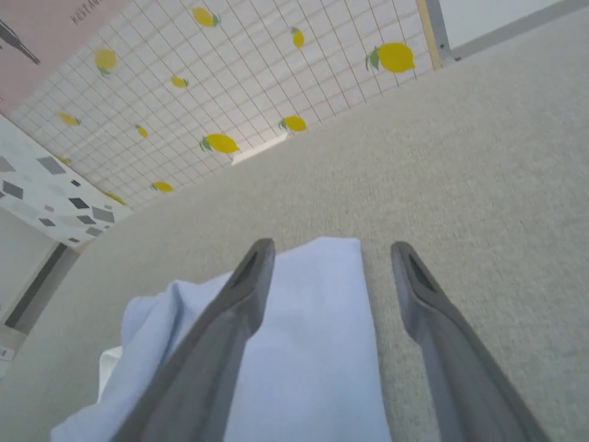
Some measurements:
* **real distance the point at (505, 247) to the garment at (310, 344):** 123 millimetres.
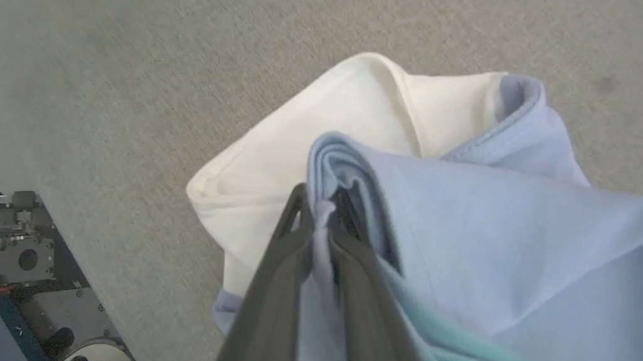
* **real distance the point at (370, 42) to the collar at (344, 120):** 50 millimetres.
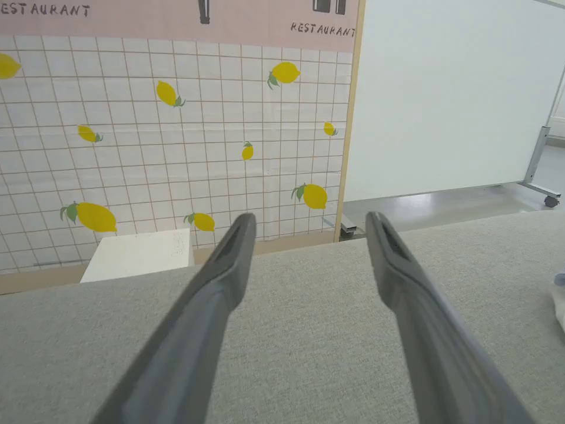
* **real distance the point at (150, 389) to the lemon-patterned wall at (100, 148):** 761 millimetres.
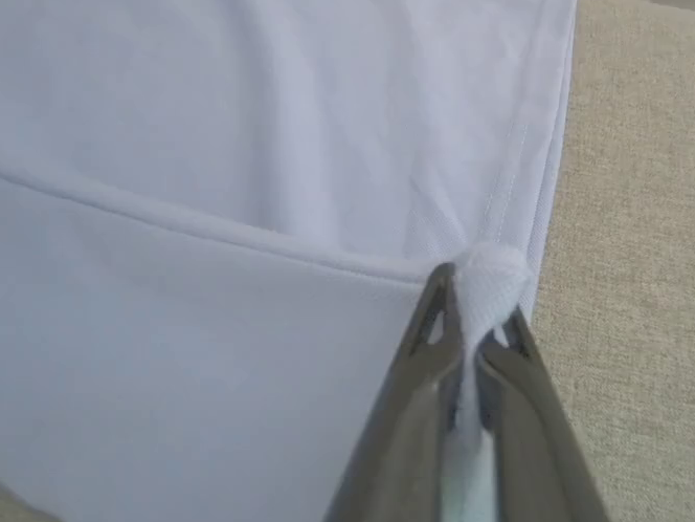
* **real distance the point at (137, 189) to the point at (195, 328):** 64 millimetres.
